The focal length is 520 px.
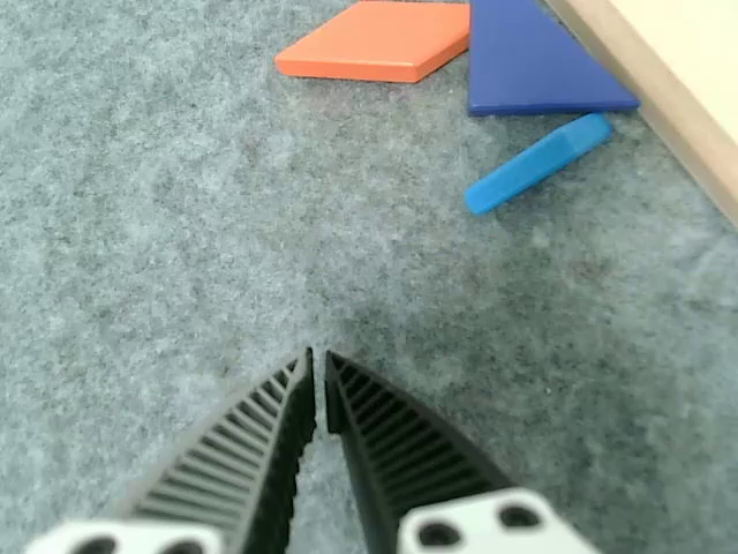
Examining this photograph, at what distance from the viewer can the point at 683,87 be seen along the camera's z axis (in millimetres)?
130

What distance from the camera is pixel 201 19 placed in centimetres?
17.3

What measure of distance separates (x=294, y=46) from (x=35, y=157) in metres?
0.092

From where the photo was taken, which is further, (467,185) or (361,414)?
(467,185)

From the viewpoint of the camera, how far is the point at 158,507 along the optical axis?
0.076m

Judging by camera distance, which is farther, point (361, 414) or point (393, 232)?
point (393, 232)

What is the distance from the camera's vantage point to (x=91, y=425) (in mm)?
144

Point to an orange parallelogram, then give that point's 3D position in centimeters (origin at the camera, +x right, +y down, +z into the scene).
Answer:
(375,43), at (0.5, -6.5, 15.0)

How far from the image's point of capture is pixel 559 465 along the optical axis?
120 millimetres

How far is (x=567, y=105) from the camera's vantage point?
13.5cm

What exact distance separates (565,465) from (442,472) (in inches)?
2.03

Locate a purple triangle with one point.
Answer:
(531, 64)

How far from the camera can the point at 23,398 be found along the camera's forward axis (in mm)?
150

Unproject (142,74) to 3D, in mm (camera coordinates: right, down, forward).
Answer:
(-70, -64, 171)

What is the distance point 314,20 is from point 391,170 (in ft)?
0.189

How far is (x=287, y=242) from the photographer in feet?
0.478

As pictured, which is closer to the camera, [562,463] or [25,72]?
[562,463]

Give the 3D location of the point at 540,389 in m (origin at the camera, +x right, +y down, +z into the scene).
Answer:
(0.043, 0.028, 0.124)

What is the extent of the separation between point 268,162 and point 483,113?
6.2 centimetres

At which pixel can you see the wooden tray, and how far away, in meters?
[680,69], 0.131 meters
